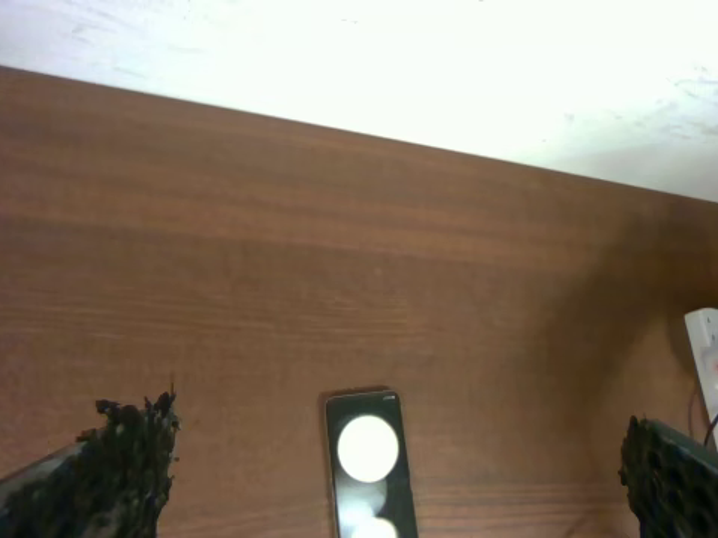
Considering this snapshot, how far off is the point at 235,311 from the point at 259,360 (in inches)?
1.99

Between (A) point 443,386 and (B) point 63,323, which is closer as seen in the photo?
(B) point 63,323

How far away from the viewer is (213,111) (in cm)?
52.6

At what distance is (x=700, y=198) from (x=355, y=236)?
22.88 inches

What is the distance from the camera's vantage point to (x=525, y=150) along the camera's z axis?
597 millimetres

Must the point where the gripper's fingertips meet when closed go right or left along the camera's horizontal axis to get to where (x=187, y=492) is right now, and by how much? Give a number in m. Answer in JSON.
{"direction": "left", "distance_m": 0.142}

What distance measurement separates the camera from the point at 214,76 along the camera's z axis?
0.492 m

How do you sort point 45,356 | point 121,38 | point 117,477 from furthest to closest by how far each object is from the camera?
point 121,38, point 45,356, point 117,477

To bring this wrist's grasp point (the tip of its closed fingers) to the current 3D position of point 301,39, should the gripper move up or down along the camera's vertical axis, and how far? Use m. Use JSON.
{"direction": "up", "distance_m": 0.242}

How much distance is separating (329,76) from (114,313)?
29.5 centimetres

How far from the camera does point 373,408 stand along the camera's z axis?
1.488ft

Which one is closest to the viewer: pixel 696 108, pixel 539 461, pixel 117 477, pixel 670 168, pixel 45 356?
pixel 117 477

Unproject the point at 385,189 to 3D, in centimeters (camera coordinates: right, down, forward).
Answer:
(3.1, -9.1, 55.2)

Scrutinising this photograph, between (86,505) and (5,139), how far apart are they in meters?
0.491

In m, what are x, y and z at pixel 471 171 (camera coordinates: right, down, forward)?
(0.142, -0.122, 0.597)

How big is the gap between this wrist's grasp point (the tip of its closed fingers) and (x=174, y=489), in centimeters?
36.2

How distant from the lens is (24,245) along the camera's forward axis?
1.412 feet

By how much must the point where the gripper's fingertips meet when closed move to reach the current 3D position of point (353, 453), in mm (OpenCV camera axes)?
(-12, 130, 337)

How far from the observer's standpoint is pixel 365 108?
0.530 m

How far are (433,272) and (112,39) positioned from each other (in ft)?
1.220

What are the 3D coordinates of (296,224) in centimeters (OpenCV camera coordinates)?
(-6.2, -4.5, 50.5)

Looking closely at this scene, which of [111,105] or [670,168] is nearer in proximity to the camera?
[111,105]

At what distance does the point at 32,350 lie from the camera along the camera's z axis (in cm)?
40.4

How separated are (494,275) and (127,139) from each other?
0.405m

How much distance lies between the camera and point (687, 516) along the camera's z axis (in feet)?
0.246

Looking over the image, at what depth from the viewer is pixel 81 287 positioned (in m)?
0.430

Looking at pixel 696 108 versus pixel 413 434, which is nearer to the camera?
pixel 413 434
